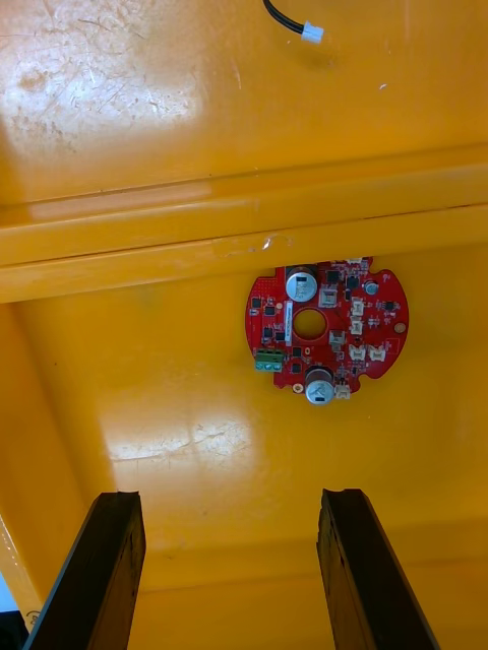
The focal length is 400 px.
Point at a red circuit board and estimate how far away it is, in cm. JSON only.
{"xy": [383, 323], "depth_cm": 22.3}
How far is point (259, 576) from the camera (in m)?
0.317
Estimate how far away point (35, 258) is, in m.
0.159
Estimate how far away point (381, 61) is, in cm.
19.1
